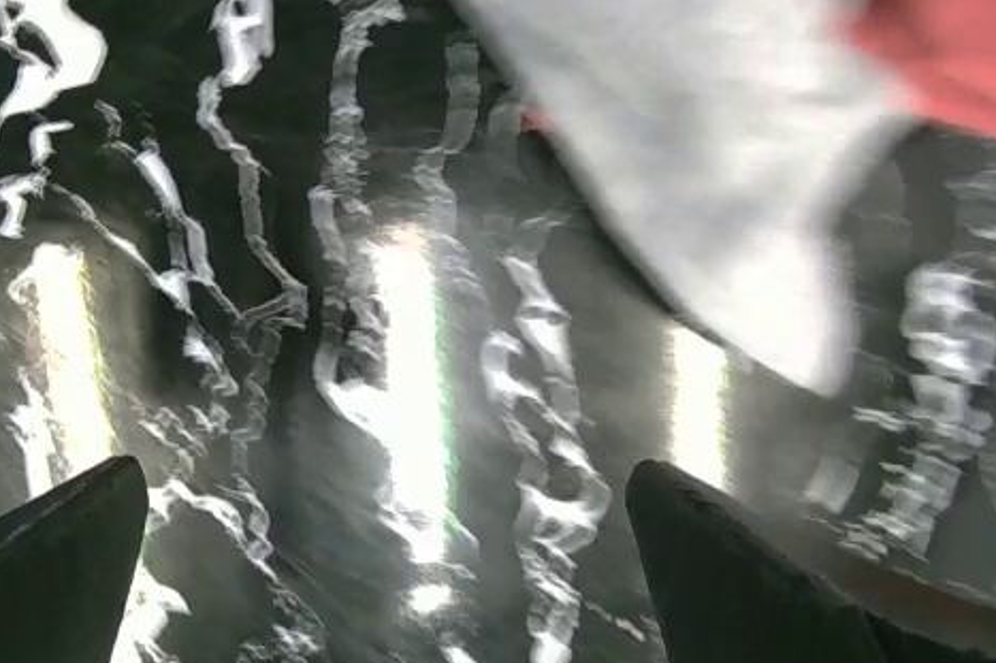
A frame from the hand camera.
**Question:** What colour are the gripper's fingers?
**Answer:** Black

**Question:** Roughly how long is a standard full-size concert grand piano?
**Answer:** A concert grand piano is roughly 2.7 metres (about 9 feet) long.

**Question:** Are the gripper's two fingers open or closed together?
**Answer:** The gripper's two fingers are open, with a wide gap between them.

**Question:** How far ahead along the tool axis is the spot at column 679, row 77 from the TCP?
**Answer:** 11.2 cm.

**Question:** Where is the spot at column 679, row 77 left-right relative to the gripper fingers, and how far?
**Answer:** Right 7.2 cm.

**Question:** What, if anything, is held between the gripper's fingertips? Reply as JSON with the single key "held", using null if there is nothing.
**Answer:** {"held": null}

